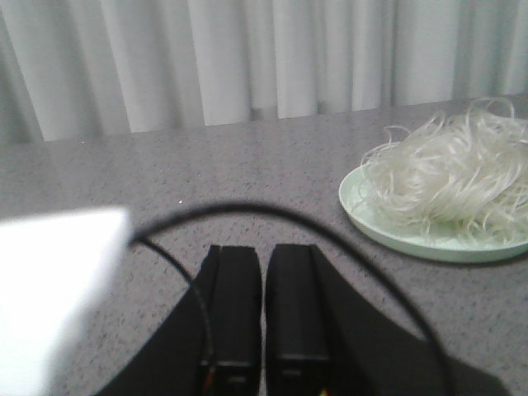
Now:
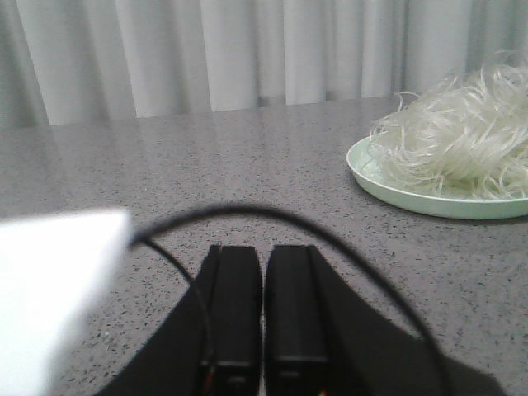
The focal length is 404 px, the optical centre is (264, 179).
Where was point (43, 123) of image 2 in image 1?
[36, 136]
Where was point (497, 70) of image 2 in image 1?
[481, 117]
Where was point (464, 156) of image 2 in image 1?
[450, 203]
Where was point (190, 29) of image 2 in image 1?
[182, 44]
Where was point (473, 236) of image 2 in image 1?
[457, 281]
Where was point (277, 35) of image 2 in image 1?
[269, 50]
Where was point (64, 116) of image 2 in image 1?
[58, 130]
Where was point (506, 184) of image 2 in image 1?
[489, 227]
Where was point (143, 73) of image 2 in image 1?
[136, 88]
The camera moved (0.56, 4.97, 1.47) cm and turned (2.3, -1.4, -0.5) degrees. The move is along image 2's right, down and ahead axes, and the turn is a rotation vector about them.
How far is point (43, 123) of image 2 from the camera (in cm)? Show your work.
Same point in image 1: (36, 136)
Lens distortion: small
Without the rotation = (36, 136) rotated by (-2.3, 1.4, 0.5) degrees = (50, 151)
Parallax in y = 151 - 123 = 28 px
Pixels from centre = 151 - 179 = -28 px
Depth = (focal length * move down - pixels from centre * move ahead) / parallax = (404 * 4.97 - (-28) * 1.47) / 28 = (2007.88 - (-41.16)) / 28 = 2049.04 / 28 = 73.2 cm
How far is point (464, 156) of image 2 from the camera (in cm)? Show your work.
Same point in image 1: (450, 203)
Lens distortion: small
Without the rotation = (450, 203) rotated by (-2.3, 1.4, 0.5) degrees = (462, 221)
Parallax in y = 221 - 156 = 65 px
Pixels from centre = 221 - 179 = 42 px
Depth = (focal length * move down - pixels from centre * move ahead) / parallax = (404 * 4.97 - 42 * 1.47) / 65 = (2007.88 - 61.74) / 65 = 1946.14 / 65 = 29.9 cm
